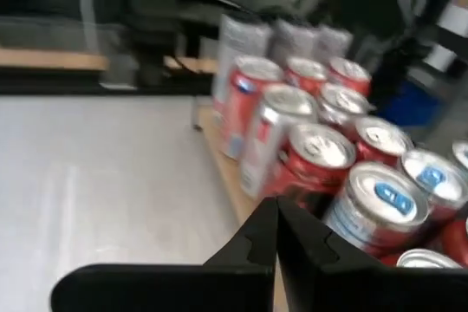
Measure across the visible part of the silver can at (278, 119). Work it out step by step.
Real size ≈ 10.8 cm
Endpoints: (240, 170), (301, 90)
Size in pixels = √((301 − 240)² + (170 − 90)²) = 101 px
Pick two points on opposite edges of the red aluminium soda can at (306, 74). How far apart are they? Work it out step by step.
Real size ≈ 4.9 cm
Endpoints: (287, 65), (323, 83)
Size in pixels = √((323 − 287)² + (83 − 65)²) = 40 px
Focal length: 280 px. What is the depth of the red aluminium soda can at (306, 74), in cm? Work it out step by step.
Distance from the camera = focal length × real size ÷ size in pixels = 280 × 4.9 ÷ 40 = 34.3 cm
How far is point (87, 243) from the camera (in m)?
0.299
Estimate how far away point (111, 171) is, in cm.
37.7
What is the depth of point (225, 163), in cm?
36.5
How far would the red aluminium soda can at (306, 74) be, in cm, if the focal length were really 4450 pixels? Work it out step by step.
Distance from the camera = focal length × real size ÷ size in pixels = 4450 × 4.9 ÷ 40 = 545.1 cm
